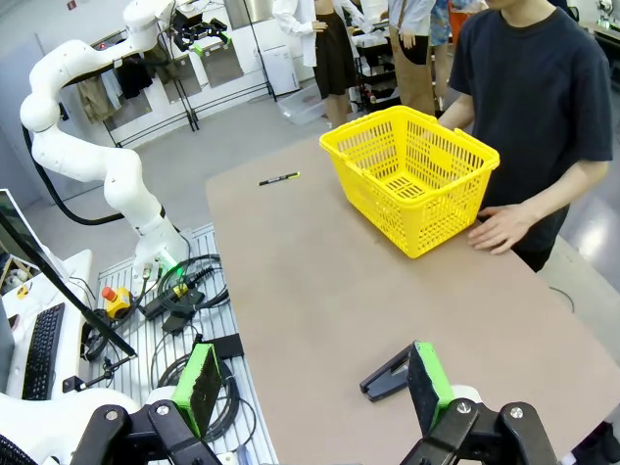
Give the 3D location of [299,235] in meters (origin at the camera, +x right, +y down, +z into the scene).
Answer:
(-0.027, 0.007, 0.876)

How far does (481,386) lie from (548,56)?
643 millimetres

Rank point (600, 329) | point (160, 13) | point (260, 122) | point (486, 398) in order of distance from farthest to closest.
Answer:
point (260, 122)
point (600, 329)
point (160, 13)
point (486, 398)

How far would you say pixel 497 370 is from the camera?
511 millimetres

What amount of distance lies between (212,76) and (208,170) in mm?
1659

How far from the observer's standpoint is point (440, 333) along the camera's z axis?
595 mm

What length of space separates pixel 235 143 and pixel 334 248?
289.7 cm

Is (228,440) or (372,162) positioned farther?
(372,162)

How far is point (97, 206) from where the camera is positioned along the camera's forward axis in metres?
3.265

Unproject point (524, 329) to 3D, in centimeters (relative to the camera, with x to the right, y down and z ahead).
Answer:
(39.1, 17.4, 54.9)

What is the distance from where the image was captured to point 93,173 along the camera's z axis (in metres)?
0.849

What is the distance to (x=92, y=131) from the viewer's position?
3.751 metres

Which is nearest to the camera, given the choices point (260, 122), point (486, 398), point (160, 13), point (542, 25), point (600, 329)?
point (486, 398)

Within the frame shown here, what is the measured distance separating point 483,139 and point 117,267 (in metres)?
1.279

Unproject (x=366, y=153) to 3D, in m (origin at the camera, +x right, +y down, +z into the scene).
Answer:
(0.145, -0.202, 0.885)

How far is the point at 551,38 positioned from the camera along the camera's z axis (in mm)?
518

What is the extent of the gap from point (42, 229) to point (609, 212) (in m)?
5.290

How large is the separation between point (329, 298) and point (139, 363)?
1.878ft

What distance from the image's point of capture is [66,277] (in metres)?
1.059

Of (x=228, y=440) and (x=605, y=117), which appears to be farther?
(x=228, y=440)

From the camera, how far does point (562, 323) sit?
1.735 feet

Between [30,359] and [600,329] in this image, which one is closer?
[30,359]

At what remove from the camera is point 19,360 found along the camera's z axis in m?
0.836
